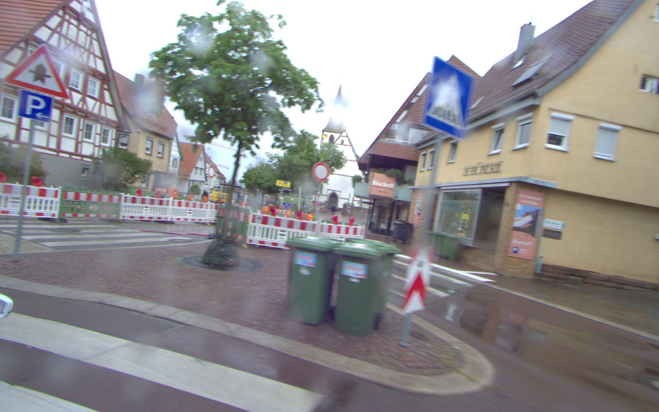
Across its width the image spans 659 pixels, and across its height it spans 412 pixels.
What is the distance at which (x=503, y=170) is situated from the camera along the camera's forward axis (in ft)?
43.9

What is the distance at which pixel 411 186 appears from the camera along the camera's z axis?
84.8ft

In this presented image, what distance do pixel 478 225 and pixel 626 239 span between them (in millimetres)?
5131

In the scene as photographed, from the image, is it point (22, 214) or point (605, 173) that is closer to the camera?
point (22, 214)

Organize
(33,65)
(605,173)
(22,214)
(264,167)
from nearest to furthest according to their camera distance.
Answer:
(33,65) < (22,214) < (605,173) < (264,167)

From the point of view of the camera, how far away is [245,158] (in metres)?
7.60

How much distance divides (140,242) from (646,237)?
17.5 m

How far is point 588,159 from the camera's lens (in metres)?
12.1

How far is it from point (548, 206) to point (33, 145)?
2496cm

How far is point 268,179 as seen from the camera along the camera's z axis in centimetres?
3138

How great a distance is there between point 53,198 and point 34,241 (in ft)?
13.1

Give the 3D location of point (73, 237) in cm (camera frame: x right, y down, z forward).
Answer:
(-669, 55, 880)

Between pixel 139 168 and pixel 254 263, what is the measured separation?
57.0 feet

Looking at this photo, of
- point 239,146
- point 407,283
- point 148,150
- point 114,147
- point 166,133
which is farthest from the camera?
point 166,133

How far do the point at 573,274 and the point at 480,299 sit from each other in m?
7.42

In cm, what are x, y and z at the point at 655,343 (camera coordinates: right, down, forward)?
(568, 216, 592)

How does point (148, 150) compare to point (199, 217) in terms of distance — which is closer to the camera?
point (199, 217)

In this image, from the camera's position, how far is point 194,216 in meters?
18.9

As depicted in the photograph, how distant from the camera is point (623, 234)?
12668 mm

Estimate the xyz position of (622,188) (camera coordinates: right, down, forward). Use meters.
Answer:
(10.55, -0.93, 12.27)

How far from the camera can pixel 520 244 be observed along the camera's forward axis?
12.2m

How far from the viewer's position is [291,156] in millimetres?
8354

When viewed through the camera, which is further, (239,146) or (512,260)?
(512,260)
